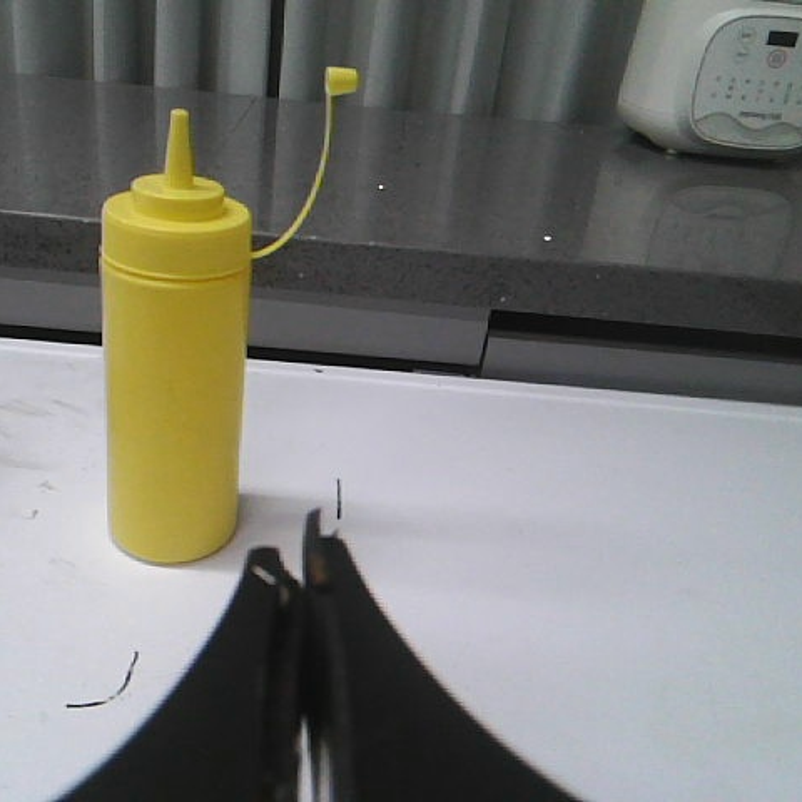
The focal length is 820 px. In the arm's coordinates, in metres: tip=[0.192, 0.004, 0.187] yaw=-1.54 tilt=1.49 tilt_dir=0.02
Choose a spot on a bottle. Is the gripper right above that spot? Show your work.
Bottle: at (174, 390)
Spot straight below the gripper: below the picture
Error right in the picture ≈ -0.047 m
Error up in the picture ≈ 0.218 m
Picture right, in the arm's axes = (cos(yaw), sin(yaw)) = (cos(-1.54), sin(-1.54)) = (0.031, -1.000)
Picture up, in the arm's axes = (-sin(yaw), cos(yaw)) = (1.000, 0.031)
Move = error right * picture right + error up * picture up = -0.047 * (0.031, -1.000) + 0.218 * (1.000, 0.031) = (0.217, 0.054) m
New position = tip + move = (0.192, 0.004) + (0.217, 0.054) = (0.409, 0.058) m
Length of the move = sqrt(0.217^2 + 0.054^2) = 0.224 m
Lined up (within 0.02 m)? 0.224 >= 0.02, so no
